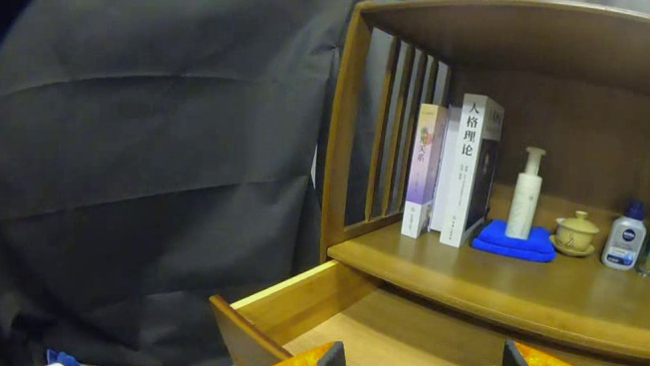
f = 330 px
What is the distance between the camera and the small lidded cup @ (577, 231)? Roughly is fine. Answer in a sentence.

The small lidded cup @ (577, 231) appears at a camera distance of 0.40 metres.

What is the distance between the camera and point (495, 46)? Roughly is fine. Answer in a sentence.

Point (495, 46) appears at a camera distance of 0.41 metres.

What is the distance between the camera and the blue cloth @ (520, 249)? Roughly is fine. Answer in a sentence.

The blue cloth @ (520, 249) appears at a camera distance of 0.41 metres.

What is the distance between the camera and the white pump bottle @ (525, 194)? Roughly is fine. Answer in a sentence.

The white pump bottle @ (525, 194) appears at a camera distance of 0.45 metres.

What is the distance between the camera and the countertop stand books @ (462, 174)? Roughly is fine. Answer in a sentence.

The countertop stand books @ (462, 174) appears at a camera distance of 0.44 metres.

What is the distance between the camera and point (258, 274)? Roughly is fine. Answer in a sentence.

Point (258, 274) appears at a camera distance of 0.98 metres.

